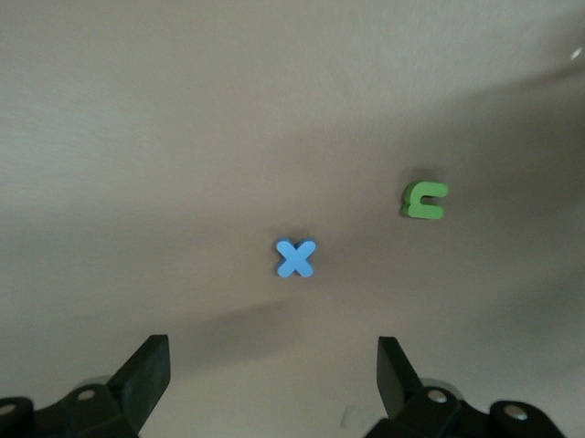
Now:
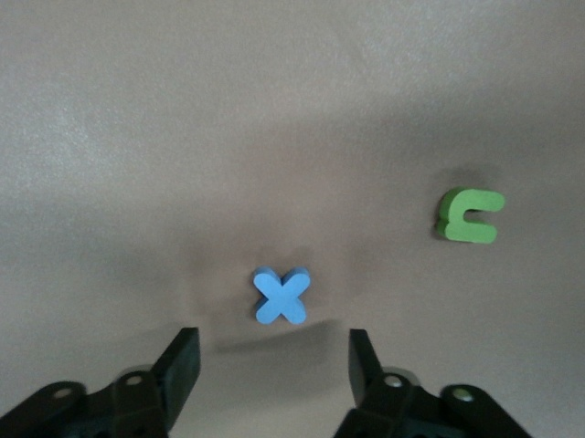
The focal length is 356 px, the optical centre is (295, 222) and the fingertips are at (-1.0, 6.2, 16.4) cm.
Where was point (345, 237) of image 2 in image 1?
[339, 216]
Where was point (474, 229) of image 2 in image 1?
[428, 209]
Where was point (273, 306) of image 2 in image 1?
[290, 264]
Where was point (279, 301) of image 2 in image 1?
[294, 261]
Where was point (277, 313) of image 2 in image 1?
[292, 269]
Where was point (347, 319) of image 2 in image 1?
[341, 275]
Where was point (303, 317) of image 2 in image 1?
[310, 272]
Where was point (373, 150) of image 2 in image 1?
[358, 155]
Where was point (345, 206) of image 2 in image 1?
[339, 194]
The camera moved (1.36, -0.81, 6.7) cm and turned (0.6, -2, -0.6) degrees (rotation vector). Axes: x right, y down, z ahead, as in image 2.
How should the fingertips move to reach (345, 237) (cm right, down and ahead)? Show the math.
Match in image 1: (339, 216)
Lens distortion: small
Without the rotation = (339, 216) rotated by (-0.6, 2, 0.6) degrees = (352, 220)
Disparity in y = 220 - 237 = -17 px
Pixels from centre = 220 - 222 = -2 px
Depth = (focal length * move down - pixels from centre * move ahead) / disparity = (356 * (-0.81) - (-2) * 6.7) / (-17) = (-288.36 - (-13.4)) / (-17) = -274.96 / (-17) = 16.2 cm
Right of the camera = (x - centre x) * depth / focal length = (345 - 295) * 16.2 / 356 = 2.3 cm
Down from the camera = (y - centre y) * depth / focal length = (237 - 222) * 16.2 / 356 = 0.7 cm
Offset = (right, down, depth) - fingertips = (2.3, 0.7, 16.2) - (-1.0, 6.2, 16.4) = (3.3, -5.5, -0.2) cm
If I closed now, would that point be between the fingertips? no
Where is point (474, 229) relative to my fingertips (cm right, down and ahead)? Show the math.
Match in image 1: (428, 209)
Lens distortion: small
Without the rotation = (428, 209) rotated by (-0.6, 2, 0.6) degrees = (442, 214)
Disparity in x = 442 - 474 = -32 px
Pixels from centre = 442 - 295 = 147 px
Depth = (focal length * move right - pixels from centre * move ahead) / disparity = (356 * 1.36 - 147 * 6.7) / (-32) = (484.16 - 984.9) / (-32) = -500.74 / (-32) = 15.6 cm
Right of the camera = (x - centre x) * depth / focal length = (474 - 295) * 15.6 / 356 = 7.8 cm
Down from the camera = (y - centre y) * depth / focal length = (229 - 222) * 15.6 / 356 = 0.3 cm
Offset = (right, down, depth) - fingertips = (7.8, 0.3, 15.6) - (-1.0, 6.2, 16.4) = (8.8, -5.9, -0.8) cm
If I closed now, would that point be between the fingertips? no
